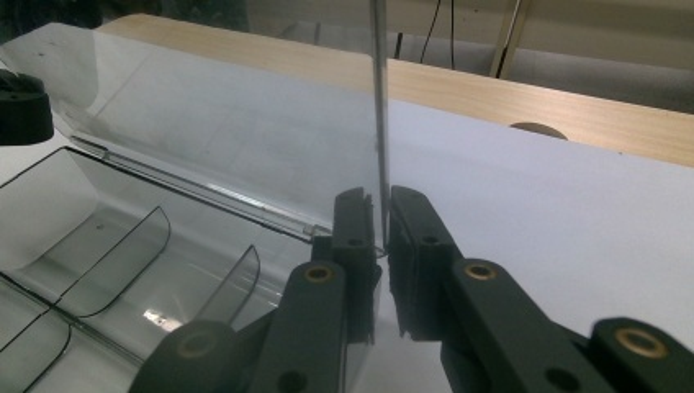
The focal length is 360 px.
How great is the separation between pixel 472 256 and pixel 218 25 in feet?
0.510

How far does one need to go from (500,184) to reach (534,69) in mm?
1452

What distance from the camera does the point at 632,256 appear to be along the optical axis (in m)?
0.177

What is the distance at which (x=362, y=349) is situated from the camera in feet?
0.497

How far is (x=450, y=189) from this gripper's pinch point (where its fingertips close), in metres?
0.115

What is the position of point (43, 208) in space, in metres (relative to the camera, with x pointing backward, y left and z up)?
(-0.185, 0.159, -0.007)

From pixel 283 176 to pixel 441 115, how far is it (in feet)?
0.578

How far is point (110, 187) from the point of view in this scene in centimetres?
20.2

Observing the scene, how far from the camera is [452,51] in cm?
136.4

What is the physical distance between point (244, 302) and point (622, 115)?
0.322m

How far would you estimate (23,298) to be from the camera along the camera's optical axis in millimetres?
174

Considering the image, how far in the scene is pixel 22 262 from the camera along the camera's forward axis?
18.7 cm

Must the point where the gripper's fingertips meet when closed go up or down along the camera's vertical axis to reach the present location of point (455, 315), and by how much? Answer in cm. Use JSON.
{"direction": "down", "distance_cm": 1.7}

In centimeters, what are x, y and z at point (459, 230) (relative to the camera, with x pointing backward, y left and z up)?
(-19.3, -6.1, -1.8)

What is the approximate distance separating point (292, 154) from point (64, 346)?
5.73 inches

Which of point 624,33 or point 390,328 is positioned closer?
point 390,328

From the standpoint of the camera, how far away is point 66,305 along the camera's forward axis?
0.558 feet

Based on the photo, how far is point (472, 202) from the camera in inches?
8.10

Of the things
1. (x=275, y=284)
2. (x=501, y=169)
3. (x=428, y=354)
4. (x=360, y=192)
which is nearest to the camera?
(x=360, y=192)

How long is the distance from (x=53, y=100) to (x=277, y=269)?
139 mm

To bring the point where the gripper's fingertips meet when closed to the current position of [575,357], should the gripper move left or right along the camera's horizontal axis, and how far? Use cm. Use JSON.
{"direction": "right", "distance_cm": 2.3}

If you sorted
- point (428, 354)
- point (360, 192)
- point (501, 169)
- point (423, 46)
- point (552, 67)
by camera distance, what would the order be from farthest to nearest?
point (423, 46) > point (552, 67) > point (501, 169) > point (428, 354) > point (360, 192)

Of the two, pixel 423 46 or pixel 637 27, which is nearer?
pixel 637 27

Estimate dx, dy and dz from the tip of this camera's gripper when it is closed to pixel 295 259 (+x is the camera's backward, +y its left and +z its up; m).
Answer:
(-0.067, 0.035, -0.025)

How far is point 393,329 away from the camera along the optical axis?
0.157 metres

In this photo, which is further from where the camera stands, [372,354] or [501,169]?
[501,169]

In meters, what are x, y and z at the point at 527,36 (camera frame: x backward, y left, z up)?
(-1.178, -0.604, 0.530)
